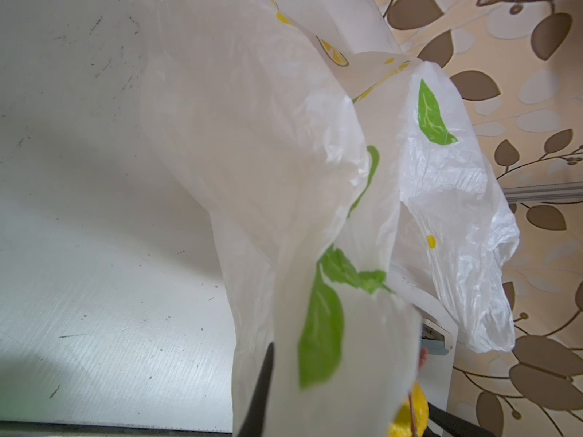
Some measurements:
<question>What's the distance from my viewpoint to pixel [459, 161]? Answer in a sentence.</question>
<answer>Along the camera's viewing axis, pixel [459, 161] is 224 mm out.</answer>
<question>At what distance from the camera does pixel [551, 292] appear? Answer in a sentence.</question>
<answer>The camera sees pixel [551, 292] at a depth of 674 mm.</answer>
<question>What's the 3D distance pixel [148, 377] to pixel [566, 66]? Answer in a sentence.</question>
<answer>Pixel [148, 377] and pixel [566, 66] are 838 mm apart.</answer>
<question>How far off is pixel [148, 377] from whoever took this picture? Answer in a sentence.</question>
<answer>Seen from the camera, pixel [148, 377] lies at a depth of 232 mm.</answer>
